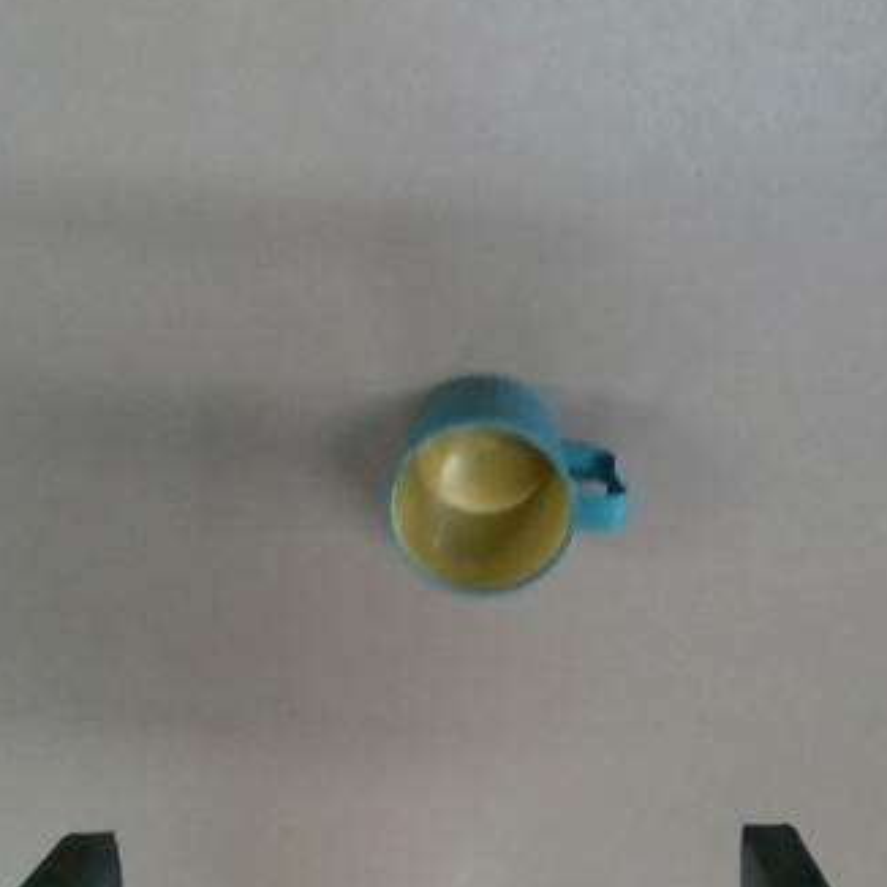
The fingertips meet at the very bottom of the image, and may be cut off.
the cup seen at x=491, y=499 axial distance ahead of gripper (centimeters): 38.1
